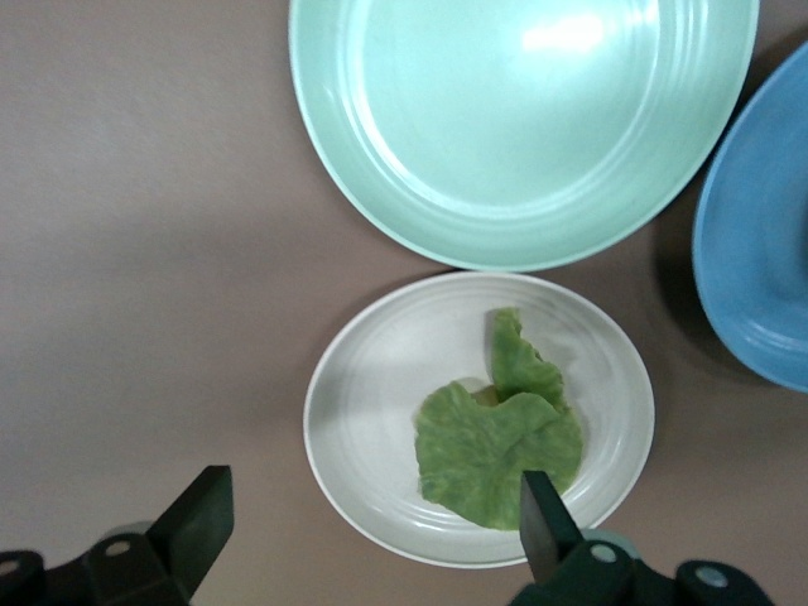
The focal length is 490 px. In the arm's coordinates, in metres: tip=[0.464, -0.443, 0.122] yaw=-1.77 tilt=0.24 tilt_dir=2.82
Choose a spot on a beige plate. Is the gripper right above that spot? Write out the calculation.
Beige plate: at (368, 404)
Spot straight below the gripper: (396, 346)
Gap right in the image: about -0.018 m
Gap up in the image: about -0.038 m
Image right, in the arm's axes = (cos(yaw), sin(yaw)) = (cos(-1.77), sin(-1.77)) = (-0.198, -0.980)
Image up, in the arm's axes = (-sin(yaw), cos(yaw)) = (0.980, -0.198)
Move = gap right * image right + gap up * image up = -0.018 * (-0.198, -0.980) + (-0.038) * (0.980, -0.198) = (-0.034, 0.025) m
New position = tip + move = (0.464, -0.443) + (-0.034, 0.025) = (0.430, -0.418) m
Length of the move = sqrt((-0.034)^2 + 0.025^2) = 0.042 m
Lined up (within 0.02 m)? 0.042 >= 0.02, so no
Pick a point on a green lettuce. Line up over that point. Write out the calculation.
Green lettuce: at (499, 445)
Spot straight below the gripper: (396, 346)
Gap right in the image: about 0.059 m
Gap up in the image: about -0.056 m
Image right, in the arm's axes = (cos(yaw), sin(yaw)) = (cos(-1.77), sin(-1.77)) = (-0.198, -0.980)
Image up, in the arm's axes = (-sin(yaw), cos(yaw)) = (0.980, -0.198)
Move = gap right * image right + gap up * image up = 0.059 * (-0.198, -0.980) + (-0.056) * (0.980, -0.198) = (-0.067, -0.047) m
New position = tip + move = (0.464, -0.443) + (-0.067, -0.047) = (0.397, -0.490) m
Length of the move = sqrt((-0.067)^2 + (-0.047)^2) = 0.082 m
Lined up before the move (within 0.02 m)? 0.082 >= 0.02, so no
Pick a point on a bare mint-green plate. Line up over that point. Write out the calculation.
Bare mint-green plate: at (505, 114)
Spot straight below the gripper: (396, 346)
Gap right in the image: about 0.056 m
Gap up in the image: about 0.125 m
Image right, in the arm's axes = (cos(yaw), sin(yaw)) = (cos(-1.77), sin(-1.77)) = (-0.198, -0.980)
Image up, in the arm's axes = (-sin(yaw), cos(yaw)) = (0.980, -0.198)
Move = gap right * image right + gap up * image up = 0.056 * (-0.198, -0.980) + 0.125 * (0.980, -0.198) = (0.111, -0.080) m
New position = tip + move = (0.464, -0.443) + (0.111, -0.080) = (0.575, -0.523) m
Length of the move = sqrt(0.111^2 + (-0.080)^2) = 0.137 m
Lined up before the move (within 0.02 m)? 0.137 >= 0.02, so no
